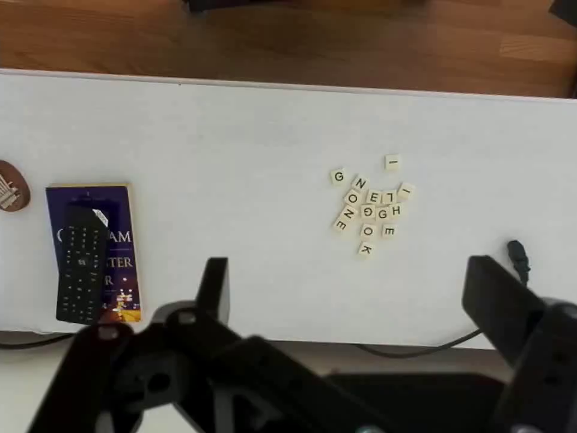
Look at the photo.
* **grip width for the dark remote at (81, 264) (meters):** 0.058
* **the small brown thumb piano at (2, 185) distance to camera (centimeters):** 58.8
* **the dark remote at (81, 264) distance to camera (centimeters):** 56.9
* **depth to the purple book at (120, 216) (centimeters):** 57.1
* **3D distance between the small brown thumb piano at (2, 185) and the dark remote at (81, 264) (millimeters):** 154
